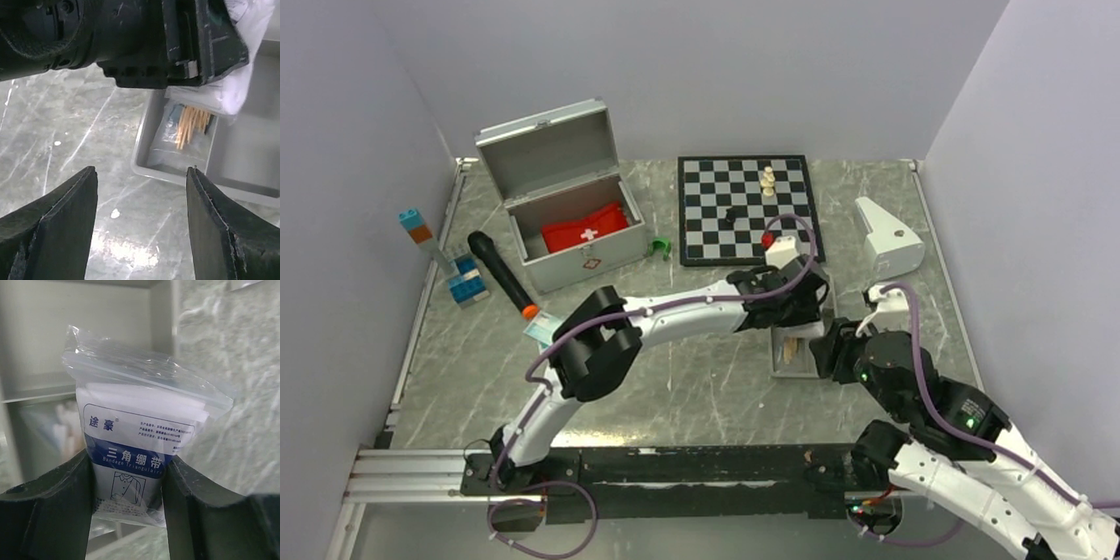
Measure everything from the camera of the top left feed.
Need the left-right offset of the grey tray near (265, 135) wrt the fingertips. (Unit: inches)
right: 4.5

remaining end effector advance to the grey tray near (265, 135)? (Unit: inches)
4.8

